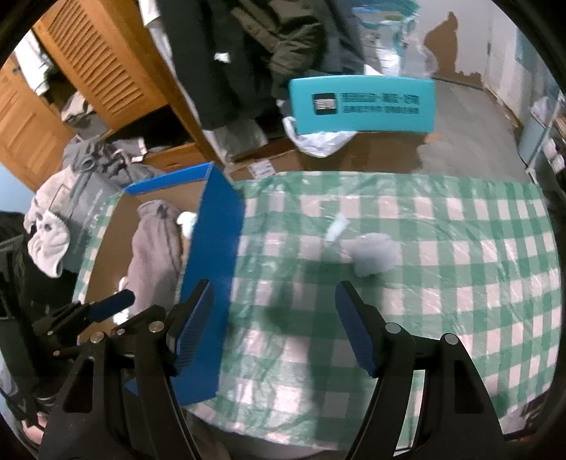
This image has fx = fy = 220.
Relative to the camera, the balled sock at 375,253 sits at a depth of 9.4 inches.
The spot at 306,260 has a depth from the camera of 11.6 inches.
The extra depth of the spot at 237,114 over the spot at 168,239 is 8.0 inches.
